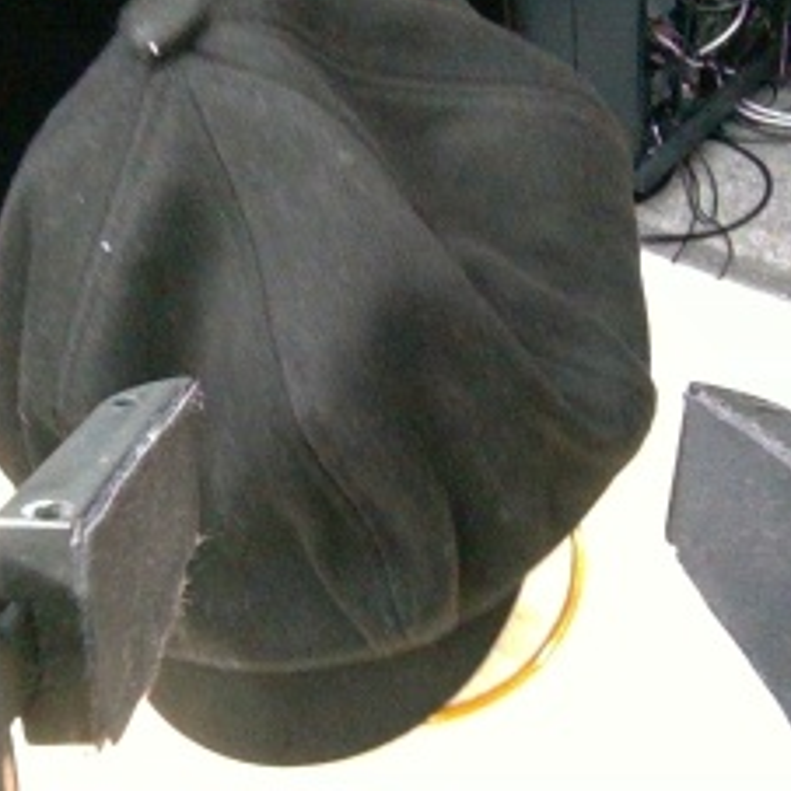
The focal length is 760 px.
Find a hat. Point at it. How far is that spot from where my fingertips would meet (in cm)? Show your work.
Where the fingertips would meet: at (418, 429), depth ≈ 11.2 cm
Hat: at (316, 222), depth ≈ 15.8 cm
Ahead = object depth − fingertip depth = 15.8 − 11.2 = 4.6 cm
Right of the fingertips ≈ -1.7 cm
Down from the fingertips ≈ -4.0 cm
Distance = √(ahead² + right² + down²) = √(4.6² + (-1.7)² + (-4.0)²) = 6.3 cm
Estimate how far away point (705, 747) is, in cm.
27.9
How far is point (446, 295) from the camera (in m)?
0.162
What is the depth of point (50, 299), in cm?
17.6
